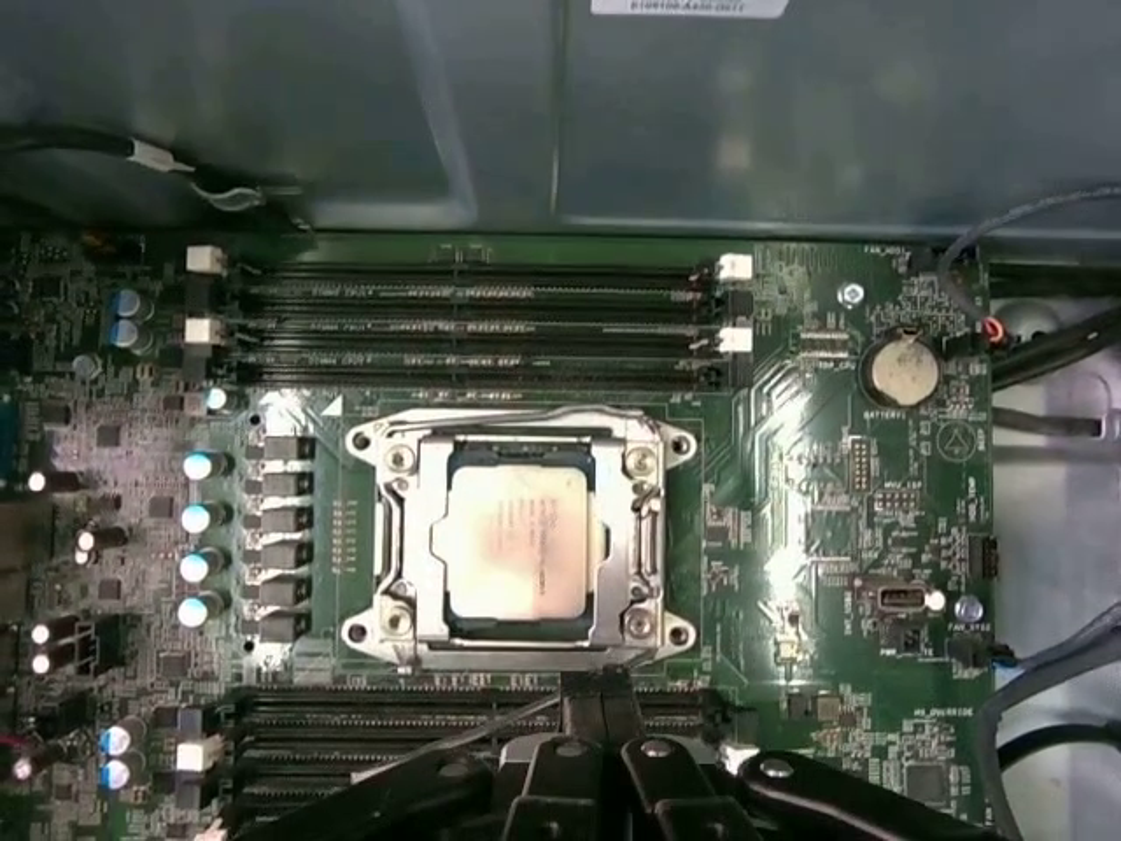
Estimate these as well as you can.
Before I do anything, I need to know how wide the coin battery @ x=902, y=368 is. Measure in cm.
2.4 cm.
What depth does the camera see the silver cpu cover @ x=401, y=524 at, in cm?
19.9 cm.
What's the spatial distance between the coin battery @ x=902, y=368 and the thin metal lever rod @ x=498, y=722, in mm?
156 mm.
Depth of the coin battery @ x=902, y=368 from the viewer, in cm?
20.4 cm.
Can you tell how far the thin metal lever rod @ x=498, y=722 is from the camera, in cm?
19.5 cm.
